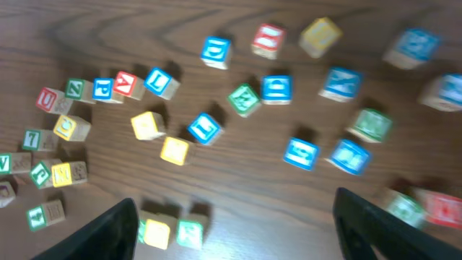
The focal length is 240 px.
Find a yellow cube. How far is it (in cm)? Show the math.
Pixel: (321, 35)
Edges: (309, 26), (329, 47)
Size in the image = √((329 − 309)² + (47 − 26)²) = 29 px
Physical size ≈ 3.5 cm
Depth = focal length × physical size ÷ size in the image = 240 × 3.5 ÷ 29 = 29.0 cm
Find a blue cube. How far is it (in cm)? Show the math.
Pixel: (302, 151)
Edges: (287, 148), (316, 159)
Size in the image = √((316 − 287)² + (159 − 148)²) = 31 px
Physical size ≈ 3.5 cm
Depth = focal length × physical size ÷ size in the image = 240 × 3.5 ÷ 31 = 27.1 cm
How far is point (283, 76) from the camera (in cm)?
28.3
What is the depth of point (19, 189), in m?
0.376
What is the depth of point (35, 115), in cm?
38.1
